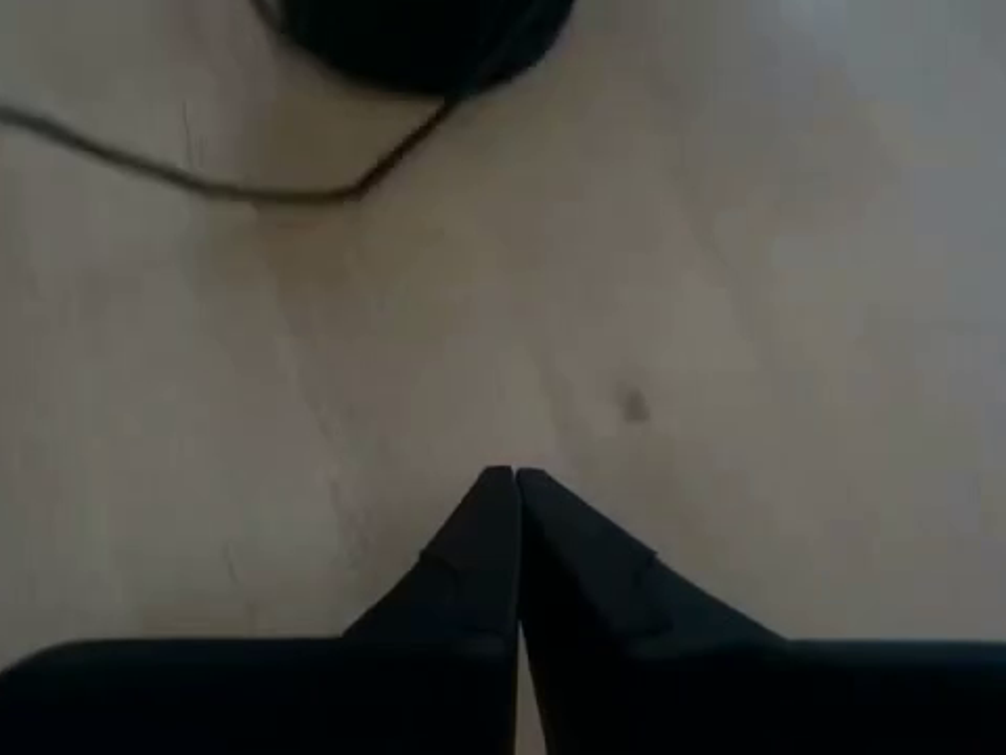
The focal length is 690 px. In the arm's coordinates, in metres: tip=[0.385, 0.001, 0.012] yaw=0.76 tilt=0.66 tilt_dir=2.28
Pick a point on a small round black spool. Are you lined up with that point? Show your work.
Small round black spool: at (409, 45)
Spot straight below the gripper: (508, 507)
Offset right in the picture ≈ -0.019 m
Offset up in the picture ≈ 0.090 m
Picture right, in the arm's axes = (cos(yaw), sin(yaw)) = (cos(0.76), sin(0.76)) = (0.725, 0.689)
Picture up, in the arm's axes = (-sin(yaw), cos(yaw)) = (-0.689, 0.725)
Move = offset right × picture right + offset up × picture up = -0.019 × (0.725, 0.689) + 0.090 × (-0.689, 0.725) = (-0.076, 0.052) m
Goal = tip + move = (0.385, 0.001) + (-0.076, 0.052) = (0.309, 0.053) m
Distance to move = √((-0.076)² + 0.052²) = 0.092 m
Lined up (within 0.02 m)? 0.092 ≥ 0.02, so no
